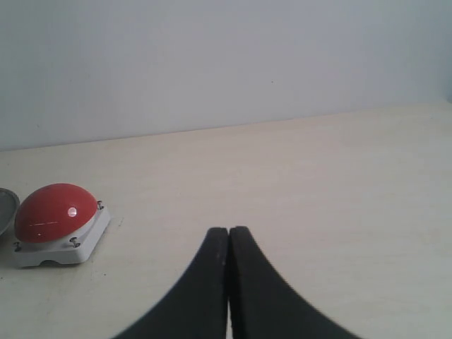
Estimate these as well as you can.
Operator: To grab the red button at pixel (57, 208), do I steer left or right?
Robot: Left.
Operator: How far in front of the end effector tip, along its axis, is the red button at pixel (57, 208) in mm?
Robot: 245 mm.
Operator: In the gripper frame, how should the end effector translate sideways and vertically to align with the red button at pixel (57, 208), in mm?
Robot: Left 184 mm, then down 116 mm.
